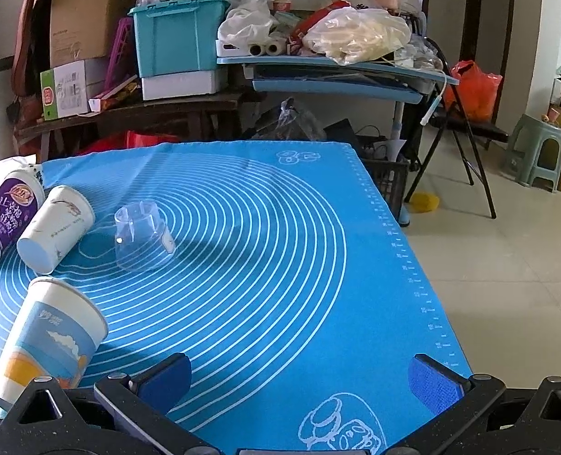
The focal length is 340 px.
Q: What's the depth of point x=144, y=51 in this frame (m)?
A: about 0.907m
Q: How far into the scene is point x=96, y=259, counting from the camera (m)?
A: about 0.288m
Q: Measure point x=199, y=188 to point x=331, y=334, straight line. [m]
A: about 0.275m
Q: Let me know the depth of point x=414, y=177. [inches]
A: about 54.8in
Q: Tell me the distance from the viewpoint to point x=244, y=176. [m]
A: about 0.449m
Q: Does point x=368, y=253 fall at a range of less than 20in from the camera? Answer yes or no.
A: yes
